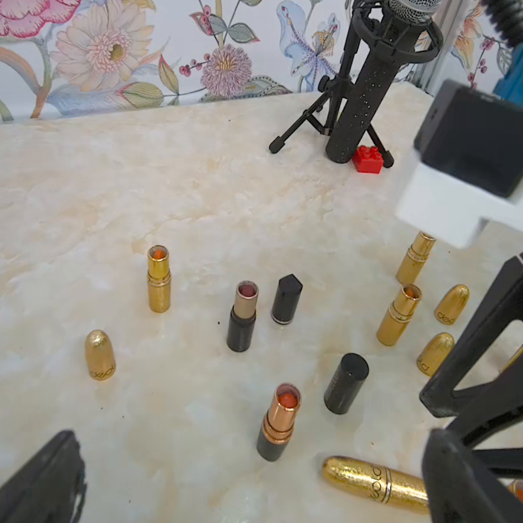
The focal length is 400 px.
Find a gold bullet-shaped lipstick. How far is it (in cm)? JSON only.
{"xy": [395, 320], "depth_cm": 32.9}
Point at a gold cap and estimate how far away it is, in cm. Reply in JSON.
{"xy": [100, 349], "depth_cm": 27.4}
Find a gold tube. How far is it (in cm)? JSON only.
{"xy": [418, 251], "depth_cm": 37.9}
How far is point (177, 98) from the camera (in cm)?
65.1
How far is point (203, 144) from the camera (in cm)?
53.9
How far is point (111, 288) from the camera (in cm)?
34.8
